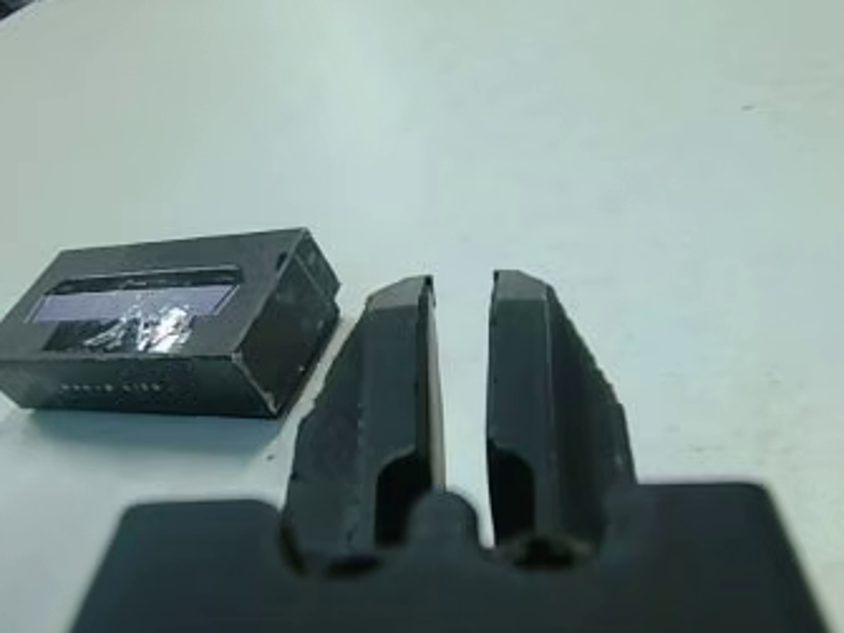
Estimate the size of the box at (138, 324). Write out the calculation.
Actual size ≈ 11.9 cm
Opposite edges: (1, 324), (333, 324)
Size in pixels = 333 - 1 = 332 px
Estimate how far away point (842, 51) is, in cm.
29.9
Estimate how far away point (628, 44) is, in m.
0.358
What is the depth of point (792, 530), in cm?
15.5
